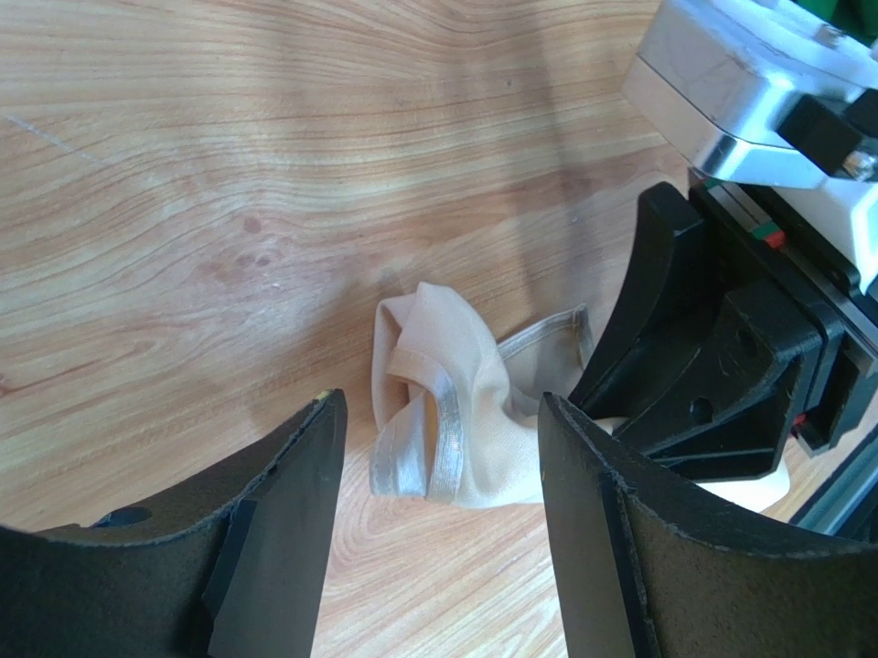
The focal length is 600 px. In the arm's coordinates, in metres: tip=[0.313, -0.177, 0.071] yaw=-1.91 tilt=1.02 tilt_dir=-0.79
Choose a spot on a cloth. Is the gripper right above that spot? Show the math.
Cloth: pixel (458, 385)
Where the gripper would land: (334, 388)
Offset right in the image ≈ 0.023 m
Offset up in the image ≈ 0.004 m
Image right, in the arm's axes = (cos(yaw), sin(yaw)) = (cos(-1.91), sin(-1.91)) = (-0.333, -0.943)
Image up, in the arm's axes = (-sin(yaw), cos(yaw)) = (0.943, -0.333)
Move = offset right × image right + offset up × image up = 0.023 × (-0.333, -0.943) + 0.004 × (0.943, -0.333) = (-0.004, -0.023) m
Goal = tip + move = (0.313, -0.177) + (-0.004, -0.023) = (0.309, -0.200) m
Distance to move = √((-0.004)² + (-0.023)²) = 0.023 m
Lined up (within 0.02 m)? 0.023 ≥ 0.02, so no
